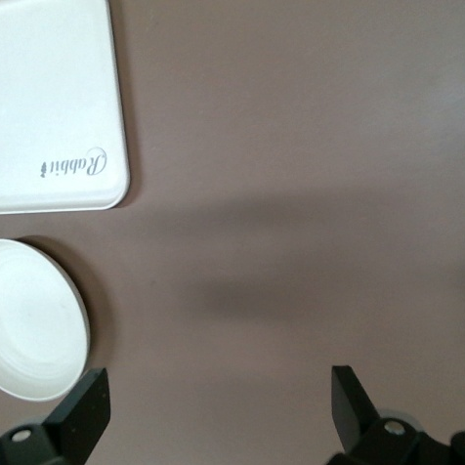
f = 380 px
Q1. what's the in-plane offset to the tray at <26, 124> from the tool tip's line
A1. 21.8 centimeters left, 15.0 centimeters up

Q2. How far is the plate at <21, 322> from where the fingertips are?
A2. 39.2 centimeters

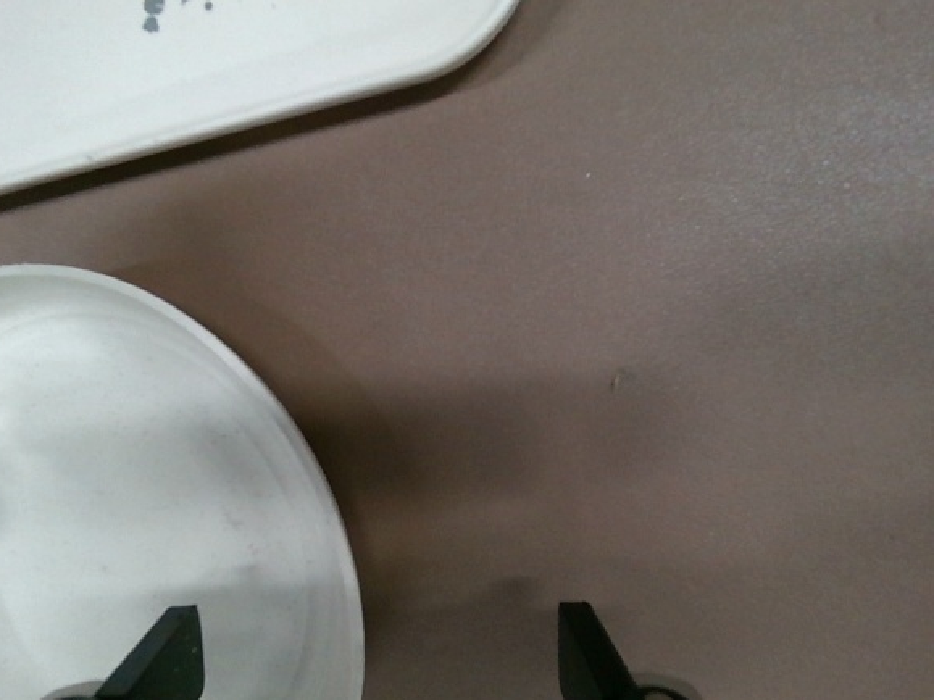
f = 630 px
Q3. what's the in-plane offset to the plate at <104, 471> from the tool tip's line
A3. 9.1 centimeters left, 2.9 centimeters up

